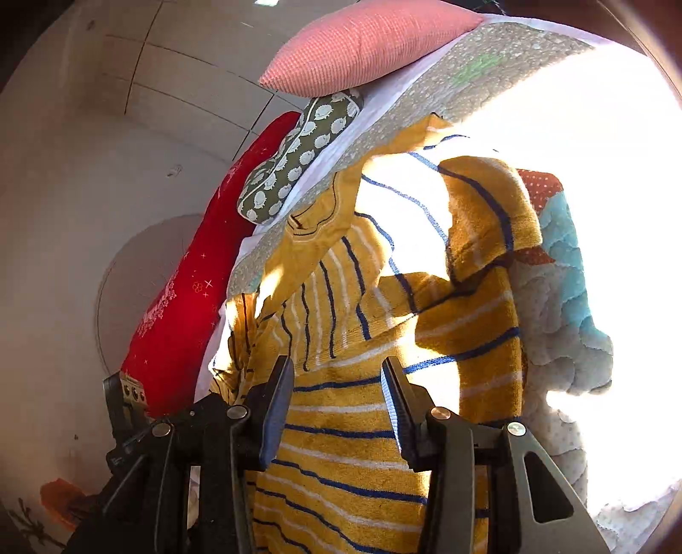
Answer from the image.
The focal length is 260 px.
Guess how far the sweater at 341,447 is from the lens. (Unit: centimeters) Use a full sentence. The camera sees the sweater at 341,447 at a depth of 16.8 cm.
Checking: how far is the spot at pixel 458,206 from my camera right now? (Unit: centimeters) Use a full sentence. Along the camera's viewing axis, the spot at pixel 458,206 is 13.8 cm out.
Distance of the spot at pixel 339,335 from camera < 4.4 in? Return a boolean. false
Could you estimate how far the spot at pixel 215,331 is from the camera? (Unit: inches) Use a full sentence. The spot at pixel 215,331 has a depth from the camera of 30.6 in.
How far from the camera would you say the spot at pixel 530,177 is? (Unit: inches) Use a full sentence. From the lens, the spot at pixel 530,177 is about 4.9 in away.
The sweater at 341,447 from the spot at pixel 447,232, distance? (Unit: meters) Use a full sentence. The sweater at 341,447 and the spot at pixel 447,232 are 0.165 m apart.
